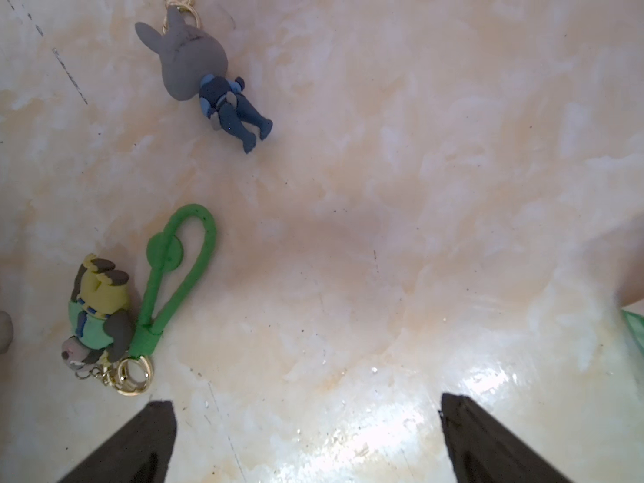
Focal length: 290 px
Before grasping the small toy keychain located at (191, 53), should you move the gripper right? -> Nope
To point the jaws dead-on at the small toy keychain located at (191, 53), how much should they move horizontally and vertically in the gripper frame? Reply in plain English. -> Go 2.2 inches to the left and 4.2 inches up.
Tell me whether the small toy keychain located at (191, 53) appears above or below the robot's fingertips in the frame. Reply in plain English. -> The small toy keychain located at (191, 53) appears above the robot's fingertips in the frame.
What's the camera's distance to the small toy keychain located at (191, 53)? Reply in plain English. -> About 5.5 inches.
